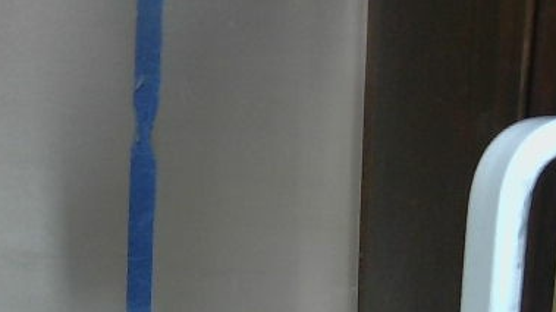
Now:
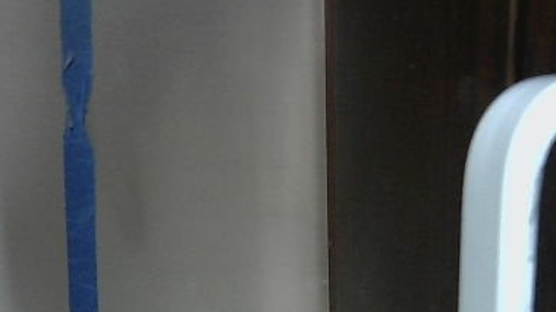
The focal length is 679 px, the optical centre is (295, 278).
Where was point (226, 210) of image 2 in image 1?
[269, 220]
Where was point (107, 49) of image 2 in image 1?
[173, 74]
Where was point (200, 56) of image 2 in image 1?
[253, 83]
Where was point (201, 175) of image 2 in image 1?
[249, 188]
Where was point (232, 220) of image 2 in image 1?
[274, 229]
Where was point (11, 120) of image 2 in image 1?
[87, 133]
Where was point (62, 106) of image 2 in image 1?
[131, 122]
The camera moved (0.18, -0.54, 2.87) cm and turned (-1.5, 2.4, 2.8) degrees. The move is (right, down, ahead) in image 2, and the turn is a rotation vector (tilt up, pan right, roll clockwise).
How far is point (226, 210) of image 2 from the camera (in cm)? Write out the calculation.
In image 1: (269, 220)
Lens distortion: small
Corrected for the turn = (269, 220) rotated by (1.5, -2.4, -2.8) degrees = (237, 204)
Shift in x = 237 - 226 = 11 px
Pixels from centre = 237 - 295 = -58 px
Depth = (focal length * move right - pixels from centre * move ahead) / shift = (679 * 0.18 - (-58) * 2.87) / 11 = (122.22 - (-166.46)) / 11 = 288.68 / 11 = 26.2 cm
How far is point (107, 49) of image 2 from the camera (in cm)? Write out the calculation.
In image 1: (173, 74)
Lens distortion: small
Corrected for the turn = (173, 74) rotated by (1.5, -2.4, -2.8) degrees = (132, 60)
Shift in x = 132 - 107 = 25 px
Pixels from centre = 132 - 295 = -163 px
Depth = (focal length * move right - pixels from centre * move ahead) / shift = (679 * 0.18 - (-163) * 2.87) / 25 = (122.22 - (-467.81)) / 25 = 590.03 / 25 = 23.6 cm
